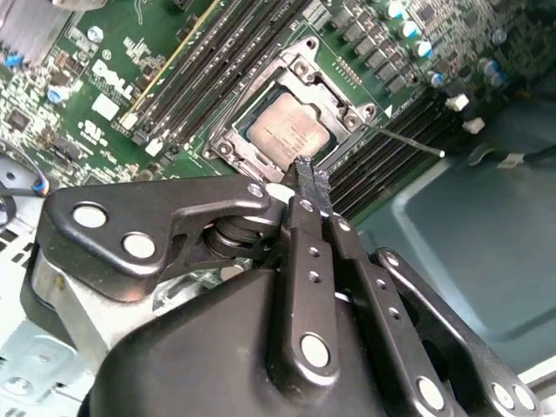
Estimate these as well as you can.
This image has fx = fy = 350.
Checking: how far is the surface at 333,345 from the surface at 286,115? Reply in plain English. The straight-line distance between the surface at 333,345 and the surface at 286,115 is 17.1 cm.
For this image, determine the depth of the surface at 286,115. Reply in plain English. From where the picture was taken, the surface at 286,115 is about 21.4 cm away.
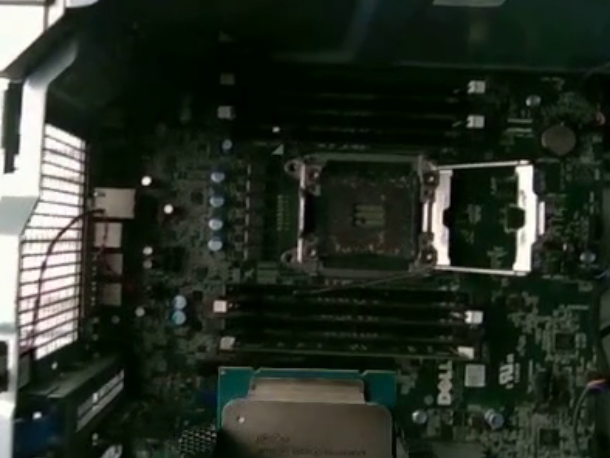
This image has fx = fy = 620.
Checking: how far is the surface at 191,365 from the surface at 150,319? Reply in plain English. The straight-line distance between the surface at 191,365 and the surface at 150,319 is 3.8 cm.
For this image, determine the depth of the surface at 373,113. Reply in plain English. From where the picture was taken, the surface at 373,113 is about 37.8 cm away.
